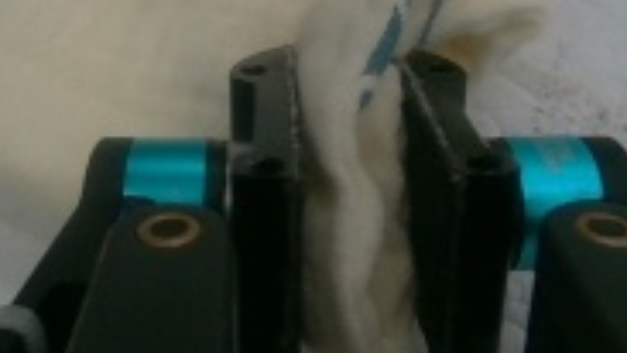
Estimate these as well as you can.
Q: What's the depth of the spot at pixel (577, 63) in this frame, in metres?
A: approx. 0.118 m
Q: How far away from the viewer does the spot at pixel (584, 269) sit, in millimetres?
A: approx. 65 mm
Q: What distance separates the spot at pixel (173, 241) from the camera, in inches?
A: approx. 2.5 in
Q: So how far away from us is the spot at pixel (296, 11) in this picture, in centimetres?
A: approx. 10.0 cm
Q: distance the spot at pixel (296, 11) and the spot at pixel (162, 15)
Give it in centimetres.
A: approx. 2.0 cm
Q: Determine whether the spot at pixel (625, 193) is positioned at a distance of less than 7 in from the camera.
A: yes
